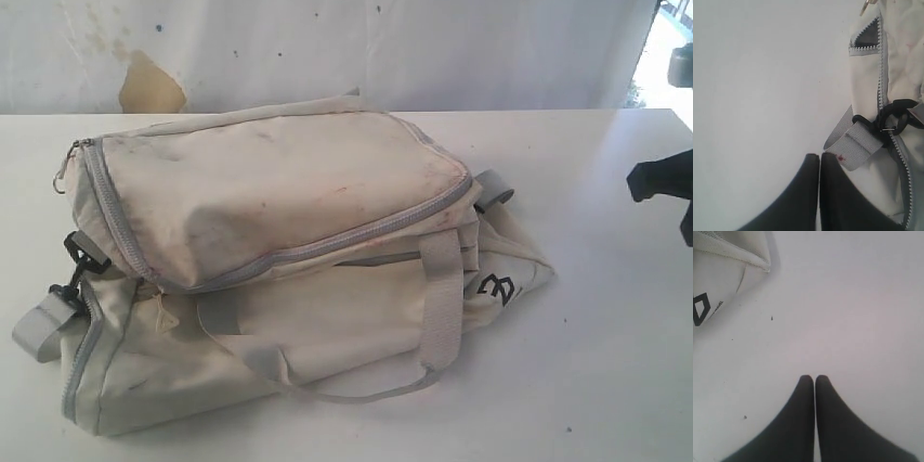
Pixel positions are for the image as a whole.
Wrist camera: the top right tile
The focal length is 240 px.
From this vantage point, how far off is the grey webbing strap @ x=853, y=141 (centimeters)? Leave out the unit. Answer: 26.8
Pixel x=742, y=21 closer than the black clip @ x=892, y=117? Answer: no
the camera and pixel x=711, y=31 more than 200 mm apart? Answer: yes
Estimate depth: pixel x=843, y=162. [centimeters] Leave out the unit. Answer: 27.2
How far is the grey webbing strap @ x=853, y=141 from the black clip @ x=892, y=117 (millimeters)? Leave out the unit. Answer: 52
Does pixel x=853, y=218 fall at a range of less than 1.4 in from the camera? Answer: no
